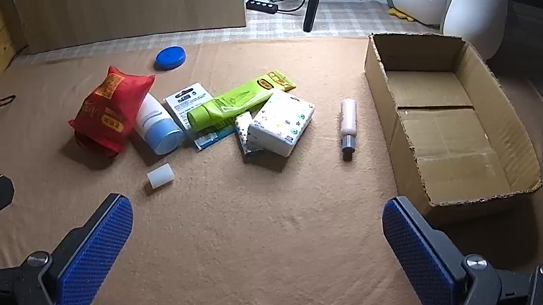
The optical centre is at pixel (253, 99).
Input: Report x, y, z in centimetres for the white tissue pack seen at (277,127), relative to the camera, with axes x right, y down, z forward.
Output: (2.3, 1.8, 32.8)
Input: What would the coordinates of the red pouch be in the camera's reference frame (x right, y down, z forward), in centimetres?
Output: (-18.8, 0.9, 33.9)
